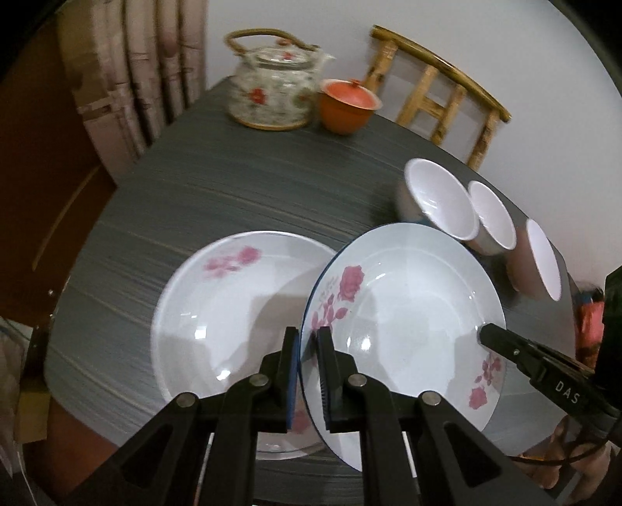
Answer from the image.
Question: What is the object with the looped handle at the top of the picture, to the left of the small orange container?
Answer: A floral teapot.

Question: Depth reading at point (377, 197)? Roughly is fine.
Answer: 28 centimeters.

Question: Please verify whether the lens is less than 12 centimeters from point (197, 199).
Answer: No.

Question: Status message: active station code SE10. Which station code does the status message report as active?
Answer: The status message reports SE10 as the active station code.

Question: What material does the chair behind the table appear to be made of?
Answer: The chair appears to be made of bamboo or wood.

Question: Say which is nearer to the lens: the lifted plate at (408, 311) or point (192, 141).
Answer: The lifted plate at (408, 311).

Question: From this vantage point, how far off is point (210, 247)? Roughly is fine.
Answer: 17 centimeters.

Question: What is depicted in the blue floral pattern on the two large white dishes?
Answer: The floral pattern on the two large white dishes is pink, not blue.

